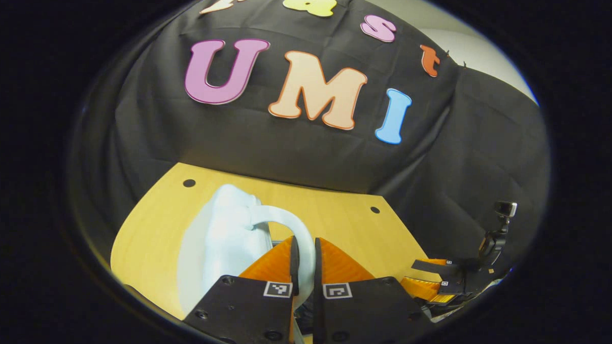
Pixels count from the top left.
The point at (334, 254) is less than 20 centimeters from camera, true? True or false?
true
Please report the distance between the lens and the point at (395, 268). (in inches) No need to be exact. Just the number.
16
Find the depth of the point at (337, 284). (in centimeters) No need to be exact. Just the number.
6
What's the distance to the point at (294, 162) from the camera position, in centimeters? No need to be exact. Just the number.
68
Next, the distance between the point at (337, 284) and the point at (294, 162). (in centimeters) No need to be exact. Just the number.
62
